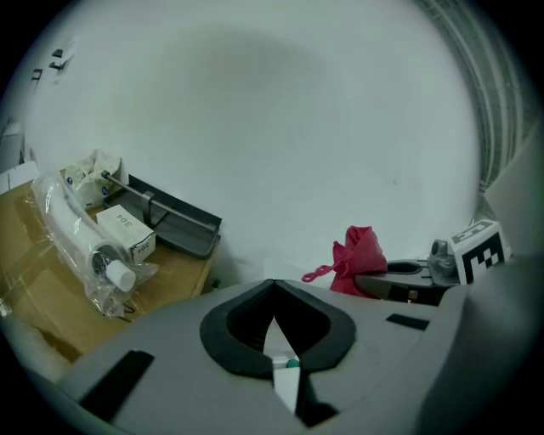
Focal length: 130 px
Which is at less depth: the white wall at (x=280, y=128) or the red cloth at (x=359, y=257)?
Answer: The red cloth.
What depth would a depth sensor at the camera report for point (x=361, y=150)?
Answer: 27.2 cm.
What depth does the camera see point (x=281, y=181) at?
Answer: 29.1 cm.
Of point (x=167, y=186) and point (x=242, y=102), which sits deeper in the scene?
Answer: Point (x=167, y=186).
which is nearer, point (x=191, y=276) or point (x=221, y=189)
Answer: Point (x=191, y=276).
